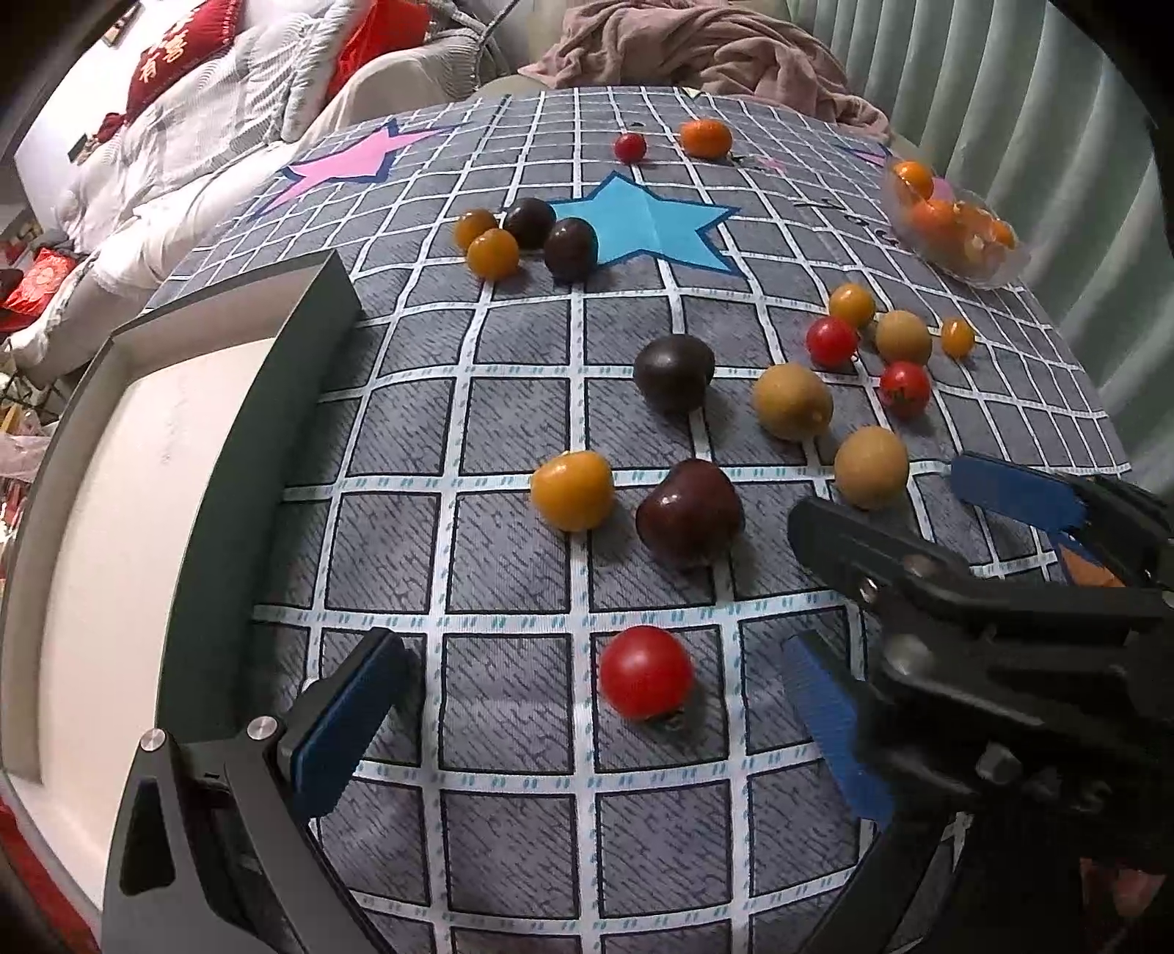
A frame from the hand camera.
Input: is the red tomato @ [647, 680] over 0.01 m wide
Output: Yes.
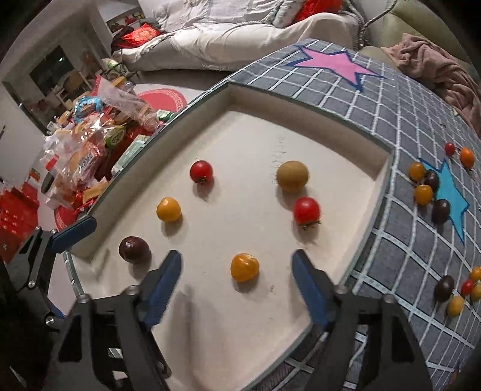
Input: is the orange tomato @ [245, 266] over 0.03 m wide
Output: No.
